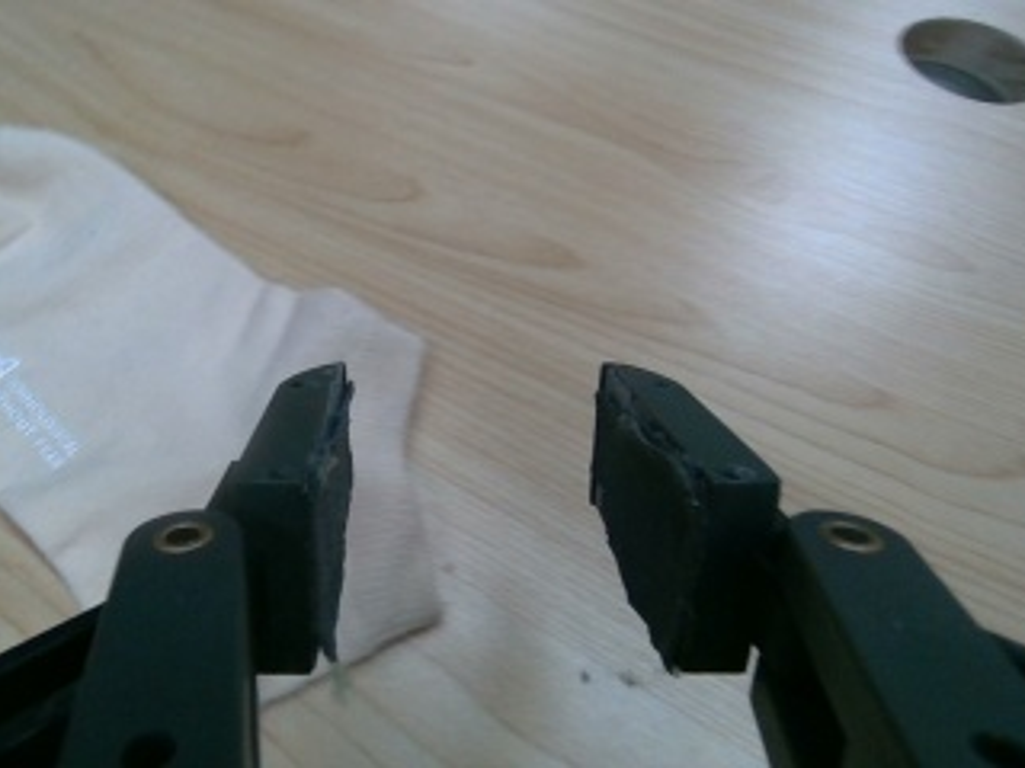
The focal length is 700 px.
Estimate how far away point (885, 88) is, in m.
0.235
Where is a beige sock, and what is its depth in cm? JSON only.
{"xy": [78, 344], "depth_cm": 17.3}
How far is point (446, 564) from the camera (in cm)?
14.7
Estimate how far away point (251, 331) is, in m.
0.176
